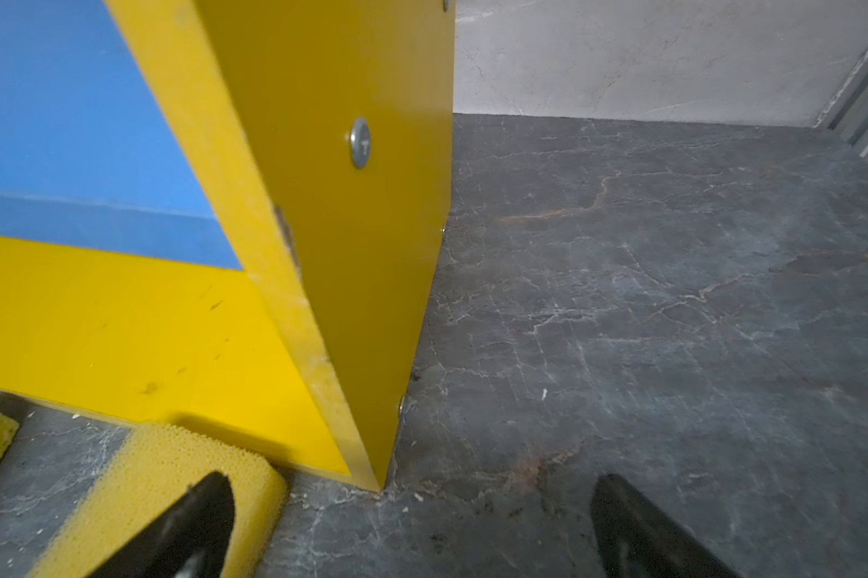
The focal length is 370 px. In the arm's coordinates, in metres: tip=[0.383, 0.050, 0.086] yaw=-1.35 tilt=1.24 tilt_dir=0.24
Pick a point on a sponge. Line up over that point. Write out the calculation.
Sponge: pixel (168, 457)
Spot straight below the gripper: (418, 553)
Gap right in the image ≈ -0.104 m
Gap up in the image ≈ 0.029 m
Image right, in the arm's axes = (cos(yaw), sin(yaw)) = (cos(-1.35), sin(-1.35)) = (0.219, -0.976)
Image up, in the arm's axes = (-sin(yaw), cos(yaw)) = (0.976, 0.219)
Move = gap right * image right + gap up * image up = -0.104 * (0.219, -0.976) + 0.029 * (0.976, 0.219) = (0.006, 0.108) m
New position = tip + move = (0.383, 0.050) + (0.006, 0.108) = (0.389, 0.158) m
Length of the move = sqrt(0.006^2 + 0.108^2) = 0.108 m
Already lined up (within 0.02 m)? 0.108 >= 0.02, so no
